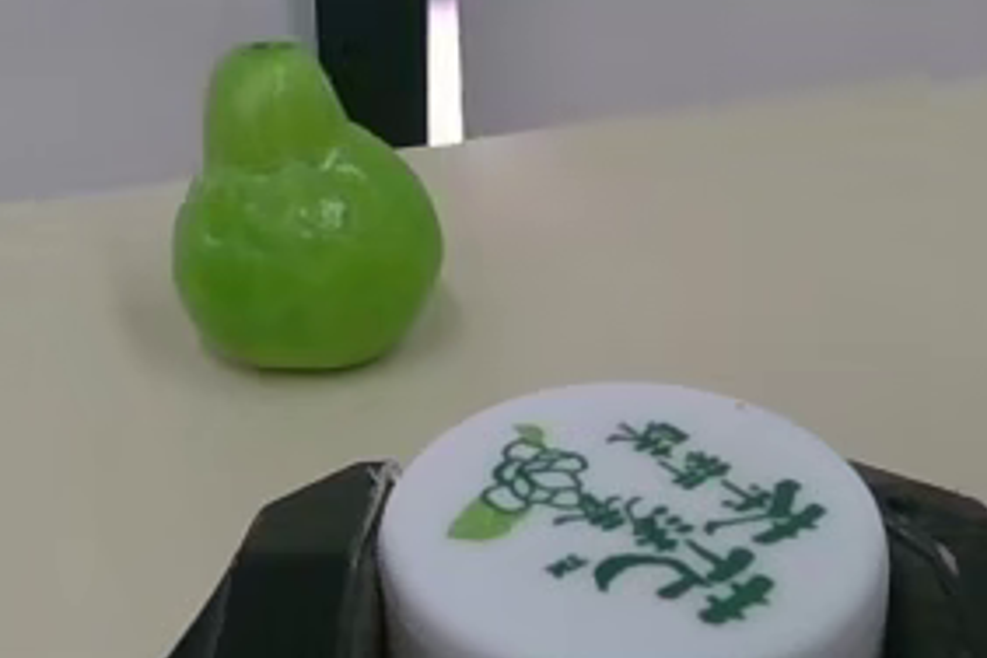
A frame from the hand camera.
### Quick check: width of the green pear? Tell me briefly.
Just about 7.0 centimetres.

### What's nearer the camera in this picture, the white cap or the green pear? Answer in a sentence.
The white cap is closer.

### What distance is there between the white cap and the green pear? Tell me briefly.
Just about 29.5 centimetres.

